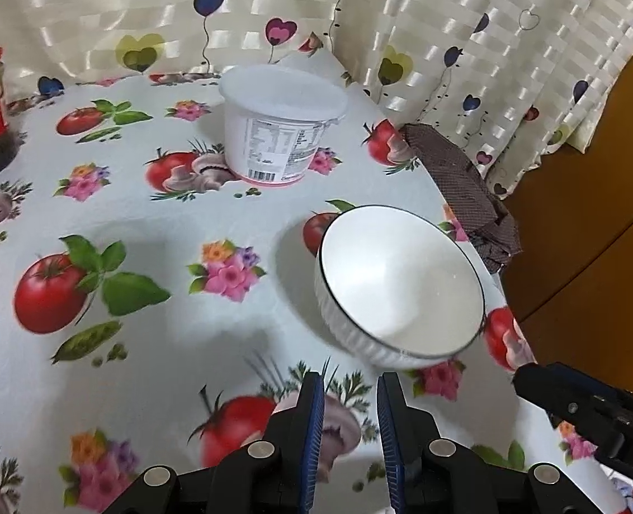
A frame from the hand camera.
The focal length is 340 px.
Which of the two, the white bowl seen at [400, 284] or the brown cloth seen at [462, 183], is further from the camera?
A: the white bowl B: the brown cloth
B: the brown cloth
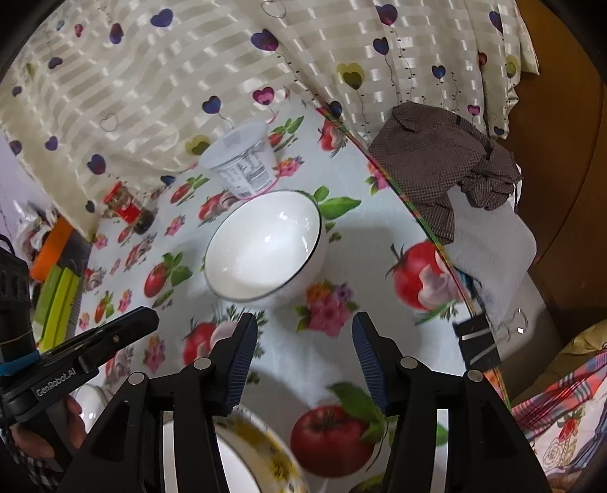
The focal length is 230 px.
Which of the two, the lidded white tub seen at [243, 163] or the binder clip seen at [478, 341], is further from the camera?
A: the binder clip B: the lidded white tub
B: the lidded white tub
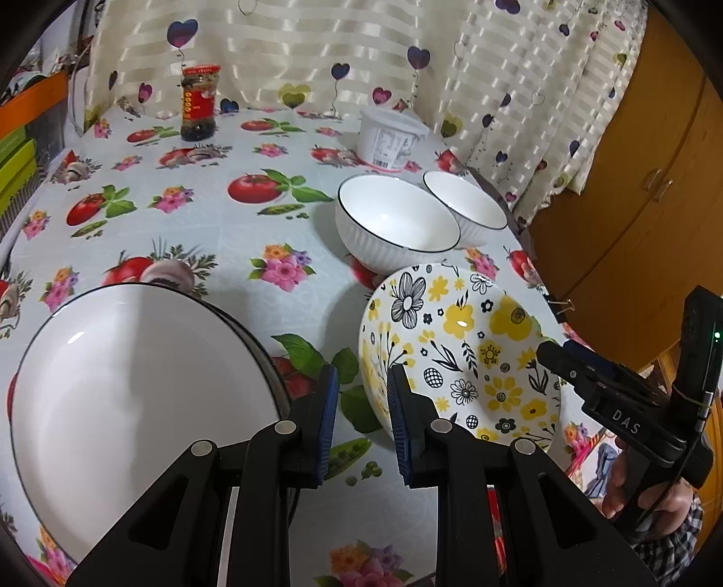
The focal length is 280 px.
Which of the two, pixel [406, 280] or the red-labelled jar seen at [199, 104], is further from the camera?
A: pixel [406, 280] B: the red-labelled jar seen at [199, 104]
B: the red-labelled jar seen at [199, 104]
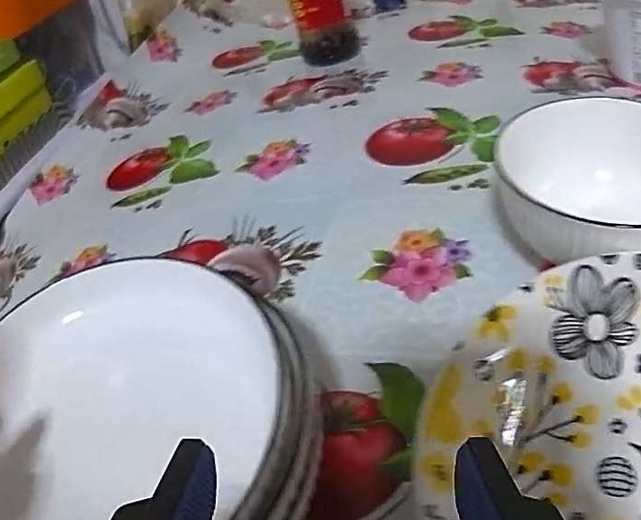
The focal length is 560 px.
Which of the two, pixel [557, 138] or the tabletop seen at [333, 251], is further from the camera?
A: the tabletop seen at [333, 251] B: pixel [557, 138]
A: the tabletop seen at [333, 251]
